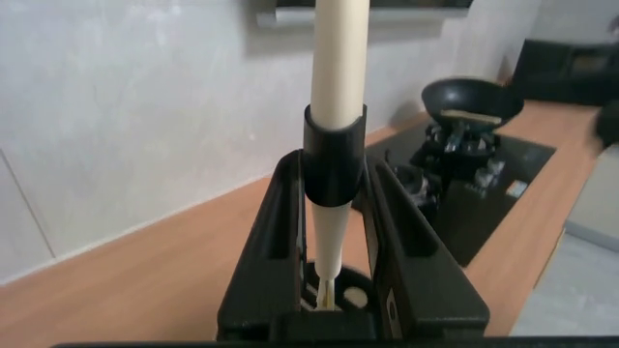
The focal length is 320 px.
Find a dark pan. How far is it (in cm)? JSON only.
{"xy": [474, 96], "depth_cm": 98.4}
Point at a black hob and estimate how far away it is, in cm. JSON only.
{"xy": [465, 185], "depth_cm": 74.2}
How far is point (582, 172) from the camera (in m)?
0.81
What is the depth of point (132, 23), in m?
0.47
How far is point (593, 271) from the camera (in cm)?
153.2
